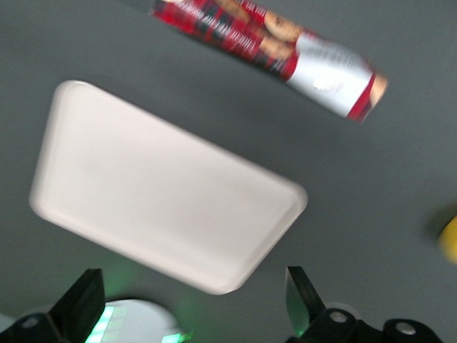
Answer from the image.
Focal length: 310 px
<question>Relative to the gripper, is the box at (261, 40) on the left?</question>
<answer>No.</answer>
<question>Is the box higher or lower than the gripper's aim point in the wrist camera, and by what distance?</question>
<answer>Up: 6.2 inches.</answer>
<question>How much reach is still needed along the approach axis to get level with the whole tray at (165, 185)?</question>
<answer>About 12.7 inches.</answer>
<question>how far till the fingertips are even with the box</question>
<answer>About 7.5 inches.</answer>
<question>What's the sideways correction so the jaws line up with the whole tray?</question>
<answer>Left: 2.5 inches.</answer>
